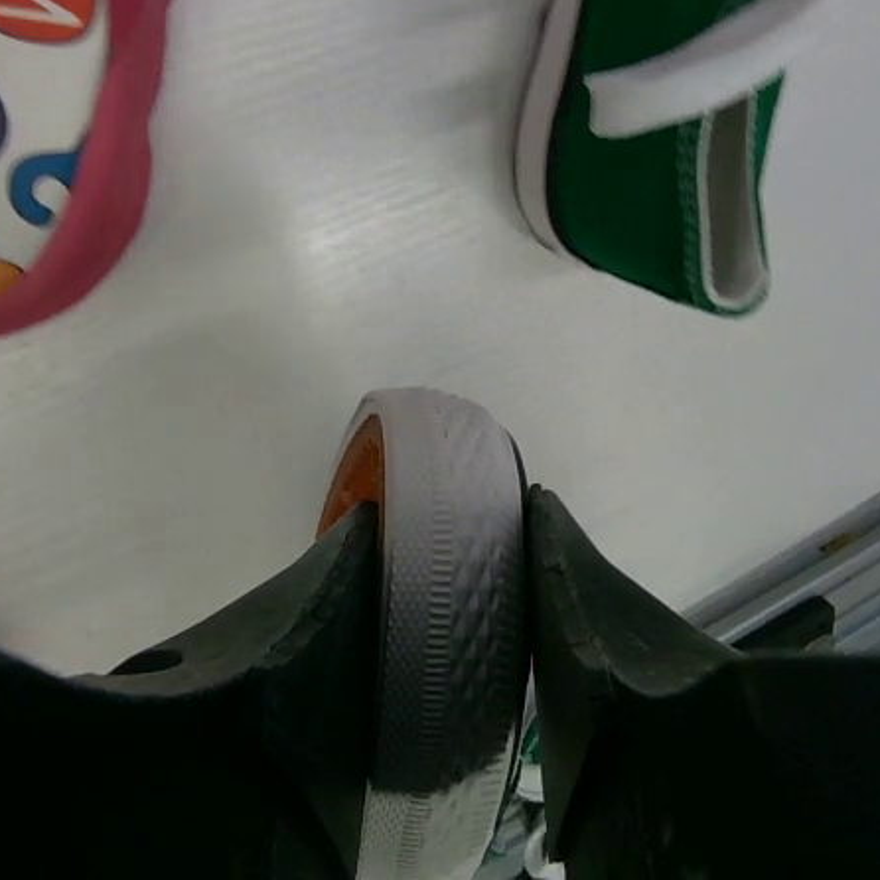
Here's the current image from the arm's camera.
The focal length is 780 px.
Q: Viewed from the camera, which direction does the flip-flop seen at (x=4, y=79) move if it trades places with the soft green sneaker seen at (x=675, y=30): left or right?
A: right
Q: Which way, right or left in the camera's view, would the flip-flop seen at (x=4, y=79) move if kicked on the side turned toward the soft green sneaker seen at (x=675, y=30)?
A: left
